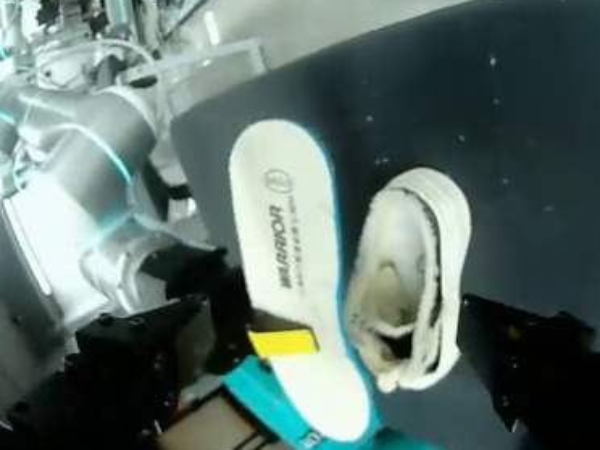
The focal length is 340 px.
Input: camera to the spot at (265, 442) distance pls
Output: It's about 2350 mm away.
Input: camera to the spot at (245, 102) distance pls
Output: It's about 422 mm away.
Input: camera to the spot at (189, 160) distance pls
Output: It's about 683 mm away.
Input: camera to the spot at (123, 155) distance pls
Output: It's about 330 mm away.
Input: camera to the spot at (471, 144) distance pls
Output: It's about 223 mm away.
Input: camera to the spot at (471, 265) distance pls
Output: It's about 276 mm away.
